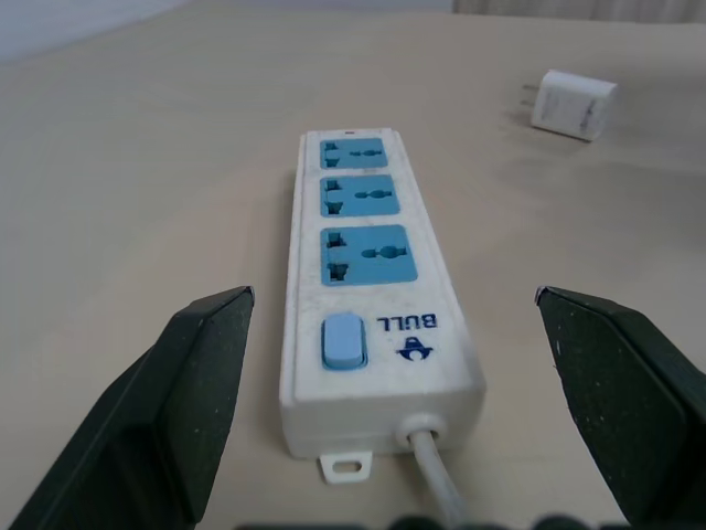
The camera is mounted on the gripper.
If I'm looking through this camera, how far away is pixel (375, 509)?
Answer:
The depth of pixel (375, 509) is 120 millimeters.
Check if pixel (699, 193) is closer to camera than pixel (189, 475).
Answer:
No.
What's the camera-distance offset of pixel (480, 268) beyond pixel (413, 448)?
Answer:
From the camera, pixel (480, 268) is more distant than pixel (413, 448) by 78 millimeters.
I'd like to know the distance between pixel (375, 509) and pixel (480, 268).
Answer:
Pixel (480, 268) lies at a distance from pixel (375, 509) of about 113 millimeters.
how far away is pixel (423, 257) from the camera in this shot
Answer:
Pixel (423, 257) appears at a camera distance of 150 millimeters.
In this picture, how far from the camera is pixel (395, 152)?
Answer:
Looking through the camera, pixel (395, 152) is about 213 millimeters away.
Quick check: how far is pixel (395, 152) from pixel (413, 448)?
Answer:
distance from pixel (395, 152) to pixel (413, 448) is roughly 142 millimeters
